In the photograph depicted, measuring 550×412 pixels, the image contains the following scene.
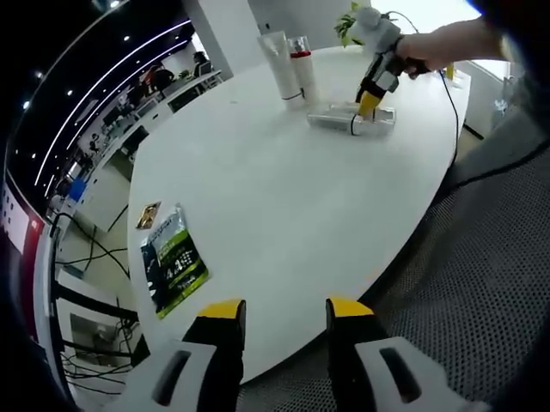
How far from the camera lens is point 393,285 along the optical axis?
0.14 metres

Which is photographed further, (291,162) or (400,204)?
(291,162)

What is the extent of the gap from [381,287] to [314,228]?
0.307ft

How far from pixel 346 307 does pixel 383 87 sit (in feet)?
0.94

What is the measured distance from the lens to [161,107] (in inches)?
59.60

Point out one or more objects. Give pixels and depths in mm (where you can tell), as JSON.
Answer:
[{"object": "green packet", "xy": [171, 262], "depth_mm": 216}, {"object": "potted plant", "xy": [348, 26]}, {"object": "small card", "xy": [148, 215], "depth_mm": 300}, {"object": "white table", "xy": [258, 172], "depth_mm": 262}, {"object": "cable", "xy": [454, 107]}]

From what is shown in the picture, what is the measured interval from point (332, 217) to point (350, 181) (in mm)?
56

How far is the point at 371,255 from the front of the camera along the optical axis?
0.16m

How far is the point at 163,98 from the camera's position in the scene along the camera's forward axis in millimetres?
2159

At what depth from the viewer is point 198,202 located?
0.27m

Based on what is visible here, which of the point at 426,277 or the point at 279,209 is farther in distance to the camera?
the point at 279,209

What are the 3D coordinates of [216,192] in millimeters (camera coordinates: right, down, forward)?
(-104, -38, 266)

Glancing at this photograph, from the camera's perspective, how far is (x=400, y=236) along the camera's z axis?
0.16m

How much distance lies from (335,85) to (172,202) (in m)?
0.50

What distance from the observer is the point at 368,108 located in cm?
22.3

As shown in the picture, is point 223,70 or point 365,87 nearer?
point 365,87

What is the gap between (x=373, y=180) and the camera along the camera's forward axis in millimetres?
202

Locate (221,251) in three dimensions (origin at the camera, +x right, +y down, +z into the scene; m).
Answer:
(-0.075, 0.041, 0.208)
